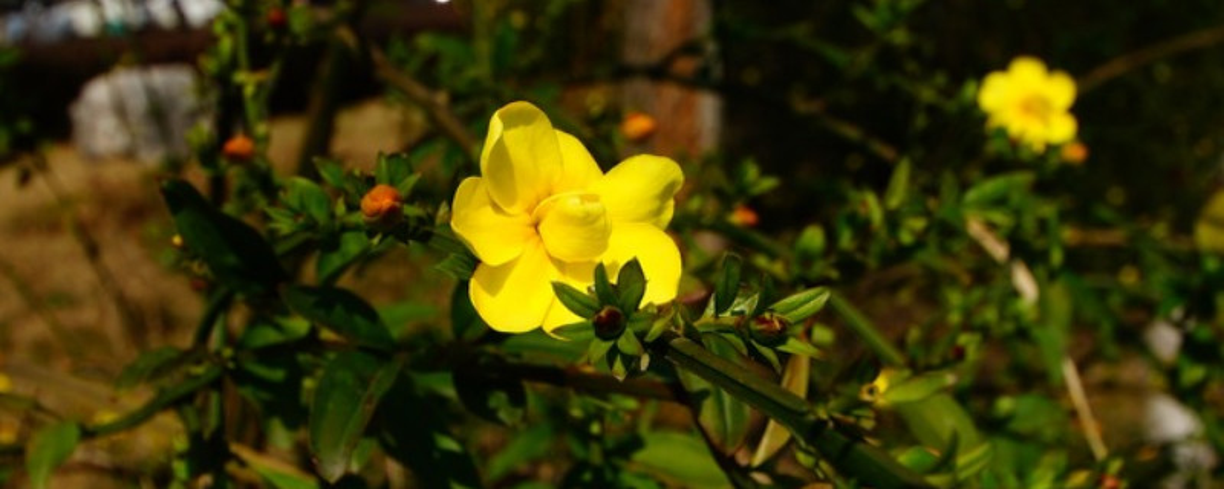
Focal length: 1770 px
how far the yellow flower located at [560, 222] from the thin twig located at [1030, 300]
Around 215 mm.

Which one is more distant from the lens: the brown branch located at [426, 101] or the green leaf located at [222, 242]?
The brown branch.

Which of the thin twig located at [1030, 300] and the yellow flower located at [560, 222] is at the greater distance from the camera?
The thin twig.

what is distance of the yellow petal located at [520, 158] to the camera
Around 284 mm.

